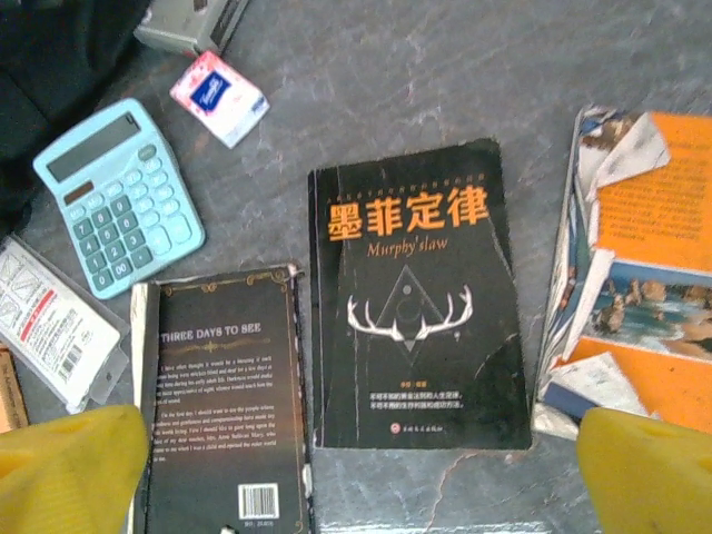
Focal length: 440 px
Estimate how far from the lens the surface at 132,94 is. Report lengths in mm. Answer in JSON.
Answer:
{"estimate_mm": 433}
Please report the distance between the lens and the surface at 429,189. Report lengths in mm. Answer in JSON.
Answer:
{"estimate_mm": 316}
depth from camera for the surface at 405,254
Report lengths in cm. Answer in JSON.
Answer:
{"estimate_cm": 31.3}
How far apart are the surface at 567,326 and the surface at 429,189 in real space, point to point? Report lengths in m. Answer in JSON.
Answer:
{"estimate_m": 0.131}
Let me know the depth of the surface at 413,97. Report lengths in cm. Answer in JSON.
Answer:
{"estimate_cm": 35.2}
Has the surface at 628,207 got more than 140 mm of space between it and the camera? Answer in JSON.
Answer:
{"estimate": true}
